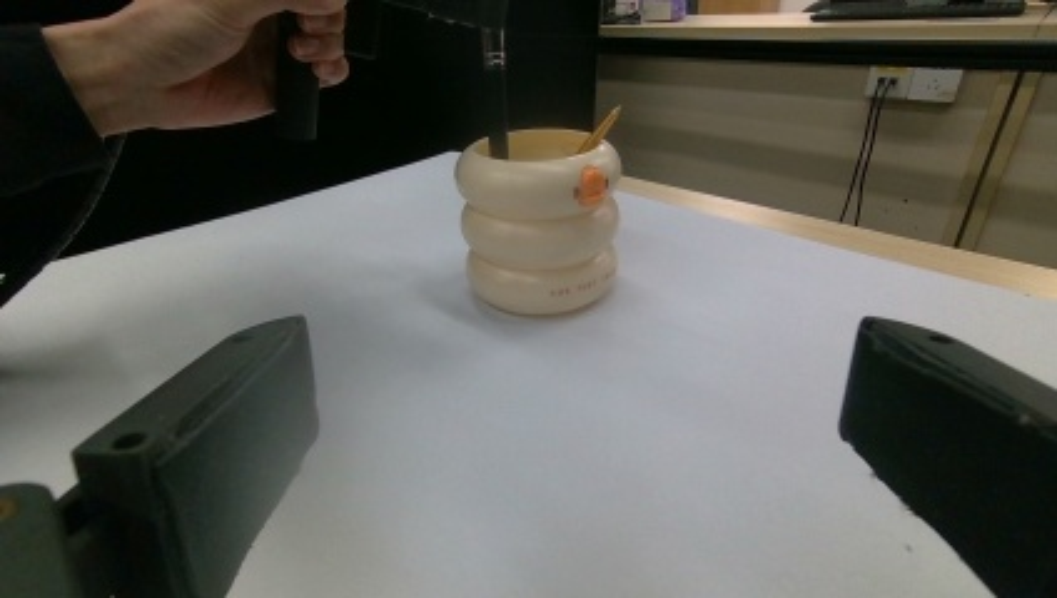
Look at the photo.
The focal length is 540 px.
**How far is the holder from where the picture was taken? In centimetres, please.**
About 31.3 cm

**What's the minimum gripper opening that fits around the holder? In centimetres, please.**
About 9.7 cm

